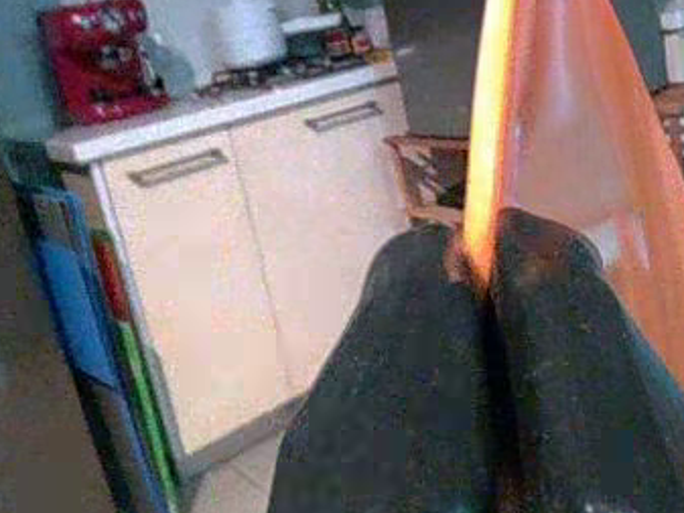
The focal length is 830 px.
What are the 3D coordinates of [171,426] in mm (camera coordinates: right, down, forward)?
(-306, 306, 1565)

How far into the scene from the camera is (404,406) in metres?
0.07

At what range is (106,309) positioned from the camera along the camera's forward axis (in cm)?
140.8

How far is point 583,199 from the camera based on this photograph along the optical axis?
0.17 meters

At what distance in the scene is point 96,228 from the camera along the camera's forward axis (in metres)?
1.46

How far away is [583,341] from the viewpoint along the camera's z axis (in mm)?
68

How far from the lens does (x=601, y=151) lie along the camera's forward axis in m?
0.17

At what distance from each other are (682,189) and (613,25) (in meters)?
0.05

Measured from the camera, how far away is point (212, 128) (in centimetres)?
149.5

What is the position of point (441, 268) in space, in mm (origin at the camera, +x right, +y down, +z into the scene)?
(10, 1, 83)

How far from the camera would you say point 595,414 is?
6.2 centimetres

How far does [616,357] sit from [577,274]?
12 millimetres

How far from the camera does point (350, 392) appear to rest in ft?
0.23

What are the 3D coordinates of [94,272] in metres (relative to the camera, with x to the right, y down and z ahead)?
(-0.396, 0.023, 1.372)

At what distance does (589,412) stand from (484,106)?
0.151 feet
